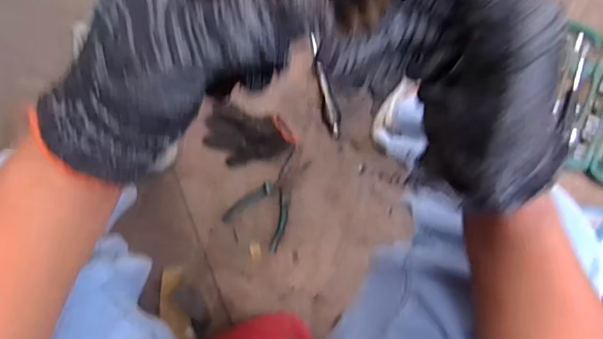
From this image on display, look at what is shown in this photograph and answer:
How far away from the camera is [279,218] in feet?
2.539

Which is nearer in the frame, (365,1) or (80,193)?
(365,1)

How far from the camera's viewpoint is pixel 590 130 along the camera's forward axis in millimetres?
825

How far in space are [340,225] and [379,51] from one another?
613 millimetres

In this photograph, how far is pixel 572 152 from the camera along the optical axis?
82.8cm

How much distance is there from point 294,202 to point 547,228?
58.4 cm

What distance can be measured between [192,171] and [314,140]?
220mm

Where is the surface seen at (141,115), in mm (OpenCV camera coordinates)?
(-65, -22, 176)

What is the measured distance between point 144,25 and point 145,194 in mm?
592

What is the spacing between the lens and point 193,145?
0.740m

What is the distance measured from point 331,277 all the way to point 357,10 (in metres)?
0.677

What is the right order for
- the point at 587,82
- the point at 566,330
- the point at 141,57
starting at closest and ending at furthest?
the point at 141,57, the point at 566,330, the point at 587,82

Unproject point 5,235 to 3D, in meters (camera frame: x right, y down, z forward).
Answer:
(-0.137, 0.031, 0.200)

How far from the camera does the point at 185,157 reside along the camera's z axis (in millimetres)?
738

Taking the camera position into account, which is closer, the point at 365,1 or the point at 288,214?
the point at 365,1

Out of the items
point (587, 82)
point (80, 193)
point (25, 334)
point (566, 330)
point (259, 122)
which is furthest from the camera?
point (587, 82)

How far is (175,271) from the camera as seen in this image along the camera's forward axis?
0.745 meters

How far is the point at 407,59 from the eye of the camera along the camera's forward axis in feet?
0.724

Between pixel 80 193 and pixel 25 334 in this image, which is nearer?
pixel 80 193

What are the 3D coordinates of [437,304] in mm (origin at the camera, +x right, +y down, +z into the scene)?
(122, 121, 386)

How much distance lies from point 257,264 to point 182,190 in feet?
0.621

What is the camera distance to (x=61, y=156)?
7.36 inches

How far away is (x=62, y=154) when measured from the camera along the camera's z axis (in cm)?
18.7
